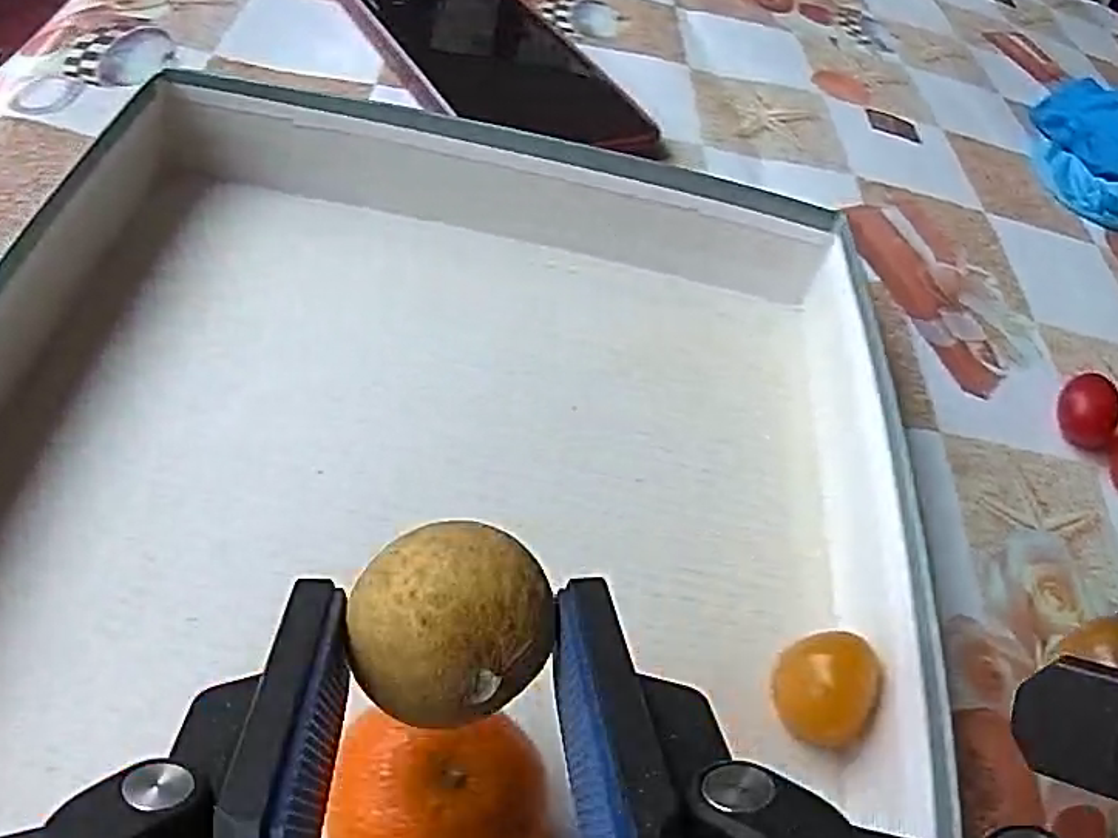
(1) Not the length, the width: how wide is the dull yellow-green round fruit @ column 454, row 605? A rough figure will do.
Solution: 1 inch or so.
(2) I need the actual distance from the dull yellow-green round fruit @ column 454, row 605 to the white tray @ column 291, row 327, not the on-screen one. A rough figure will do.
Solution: Looks like 6 inches.
